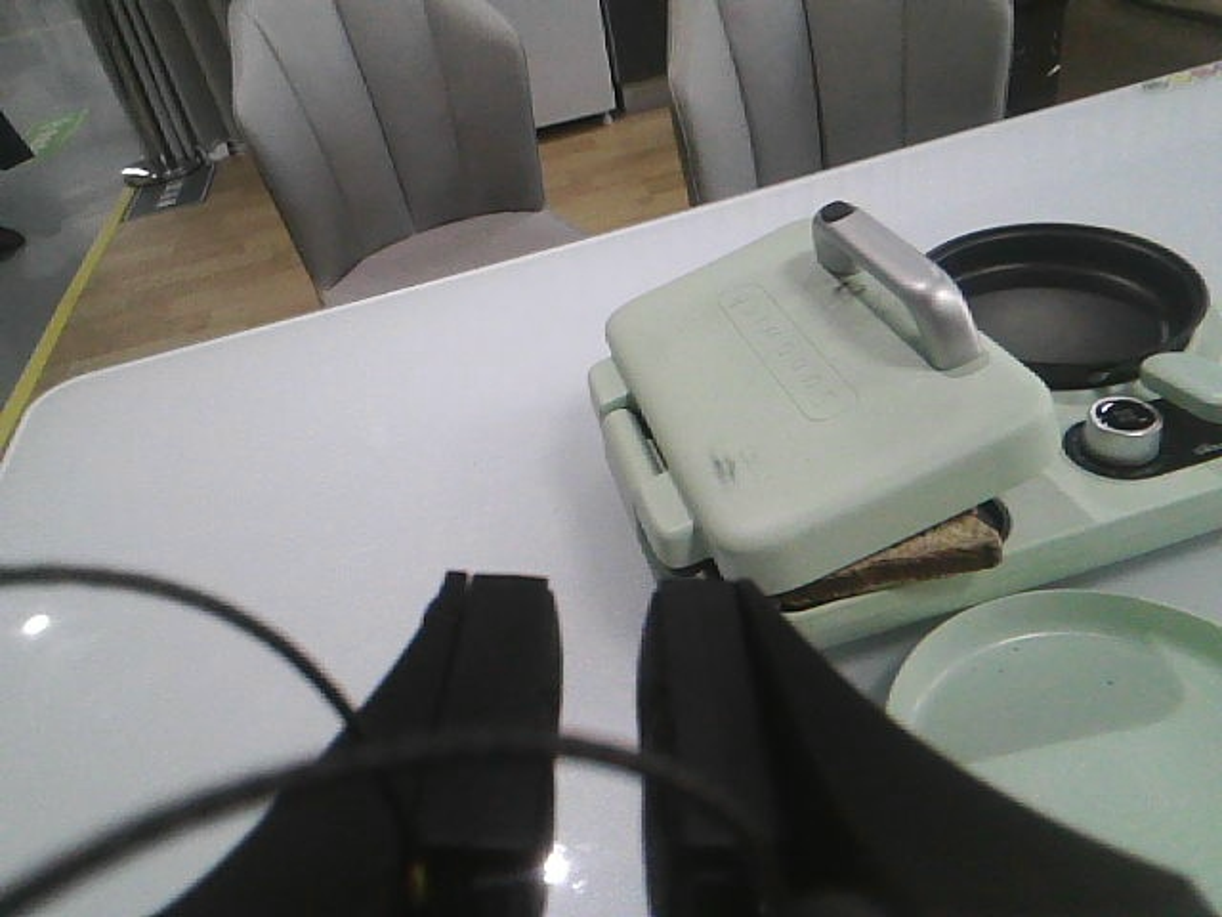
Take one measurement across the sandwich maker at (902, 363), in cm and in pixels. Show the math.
Physical size ≈ 20.9 cm
Endpoints: (859, 210), (971, 604)
Size in the image = √((971 - 859)² + (604 - 210)²) = 410 px
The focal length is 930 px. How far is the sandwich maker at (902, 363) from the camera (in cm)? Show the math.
Distance from the camera = focal length × physical size / size in the image = 930 × 20.9 / 410 = 47.4 cm
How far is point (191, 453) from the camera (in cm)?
72.3
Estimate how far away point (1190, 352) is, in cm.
52.2
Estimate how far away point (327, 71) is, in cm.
158.3
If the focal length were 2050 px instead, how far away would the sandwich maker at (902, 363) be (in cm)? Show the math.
Distance from the camera = focal length × physical size / size in the image = 2050 × 20.9 / 410 = 104.5 cm
